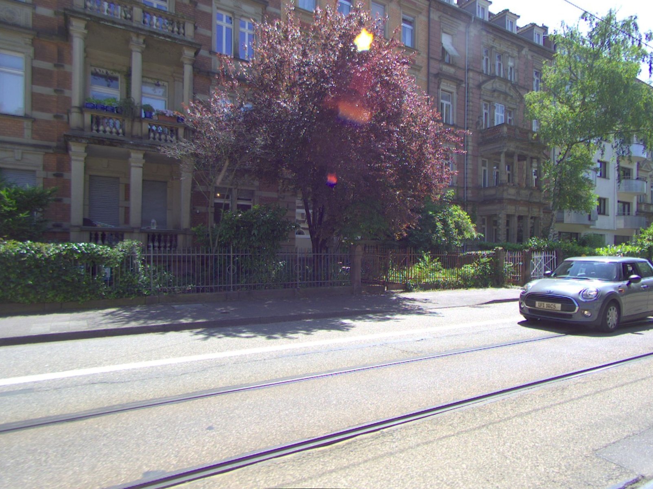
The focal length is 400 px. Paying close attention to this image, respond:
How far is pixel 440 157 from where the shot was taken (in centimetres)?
1264

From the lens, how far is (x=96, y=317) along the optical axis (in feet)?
27.2

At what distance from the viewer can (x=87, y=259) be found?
908 cm

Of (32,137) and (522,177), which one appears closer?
(32,137)

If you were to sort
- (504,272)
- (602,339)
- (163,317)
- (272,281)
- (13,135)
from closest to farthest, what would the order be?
(602,339), (163,317), (272,281), (13,135), (504,272)

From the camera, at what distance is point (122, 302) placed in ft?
31.0

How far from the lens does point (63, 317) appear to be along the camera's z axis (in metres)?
8.25

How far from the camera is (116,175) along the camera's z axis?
48.1 ft

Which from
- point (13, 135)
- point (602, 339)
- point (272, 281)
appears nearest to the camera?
point (602, 339)

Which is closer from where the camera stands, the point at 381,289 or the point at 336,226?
the point at 381,289

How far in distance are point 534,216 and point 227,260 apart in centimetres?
2207

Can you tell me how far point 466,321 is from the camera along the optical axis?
8737mm

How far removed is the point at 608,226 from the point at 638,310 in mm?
31402

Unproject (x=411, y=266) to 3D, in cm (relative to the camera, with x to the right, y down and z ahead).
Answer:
(312, 77, 1492)

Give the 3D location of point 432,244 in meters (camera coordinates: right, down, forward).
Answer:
(4.74, 0.02, 18.38)

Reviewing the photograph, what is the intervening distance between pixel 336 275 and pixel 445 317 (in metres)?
4.50

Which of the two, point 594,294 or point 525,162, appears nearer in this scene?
point 594,294

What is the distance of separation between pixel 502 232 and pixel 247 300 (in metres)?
18.5

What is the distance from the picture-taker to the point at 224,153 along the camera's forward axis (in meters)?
11.2

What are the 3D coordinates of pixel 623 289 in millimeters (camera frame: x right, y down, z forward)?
(6017, 878, 8409)

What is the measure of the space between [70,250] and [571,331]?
10682 mm

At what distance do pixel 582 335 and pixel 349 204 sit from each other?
6688mm

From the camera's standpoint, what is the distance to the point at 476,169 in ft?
84.3
